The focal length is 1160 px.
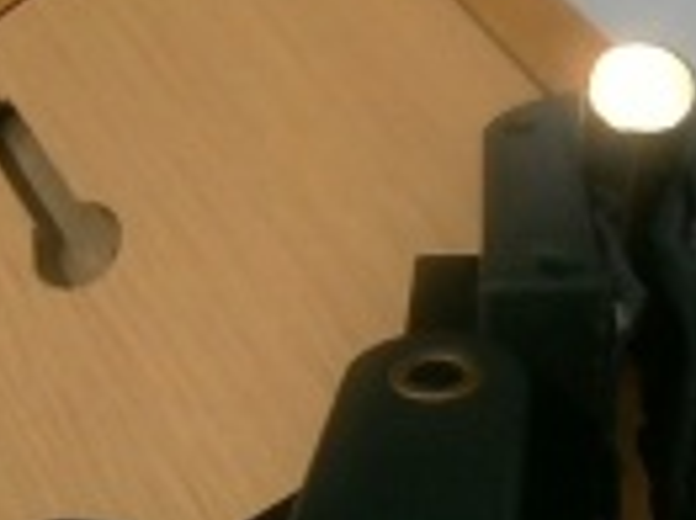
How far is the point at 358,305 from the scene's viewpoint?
10.2 cm

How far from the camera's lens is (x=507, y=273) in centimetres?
7.6

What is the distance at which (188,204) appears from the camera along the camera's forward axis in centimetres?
11.5

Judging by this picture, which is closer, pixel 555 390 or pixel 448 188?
pixel 555 390

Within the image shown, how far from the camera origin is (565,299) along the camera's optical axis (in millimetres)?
74

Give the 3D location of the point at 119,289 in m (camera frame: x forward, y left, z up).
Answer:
(0.112, 0.021, -0.002)

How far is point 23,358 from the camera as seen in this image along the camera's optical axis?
111 mm

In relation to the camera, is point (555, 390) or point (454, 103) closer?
point (555, 390)

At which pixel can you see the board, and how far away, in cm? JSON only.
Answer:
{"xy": [39, 384], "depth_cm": 10.8}

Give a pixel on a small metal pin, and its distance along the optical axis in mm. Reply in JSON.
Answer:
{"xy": [640, 82], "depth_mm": 85}

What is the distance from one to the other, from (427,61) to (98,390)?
4.4cm

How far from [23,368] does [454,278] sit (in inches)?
1.69

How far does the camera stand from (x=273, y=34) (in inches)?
4.92

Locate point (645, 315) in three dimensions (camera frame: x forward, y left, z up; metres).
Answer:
(0.086, -0.023, -0.004)

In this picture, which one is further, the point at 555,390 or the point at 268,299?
the point at 268,299

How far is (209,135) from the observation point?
4.70 inches

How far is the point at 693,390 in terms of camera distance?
0.076 m

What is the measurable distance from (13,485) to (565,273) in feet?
0.178
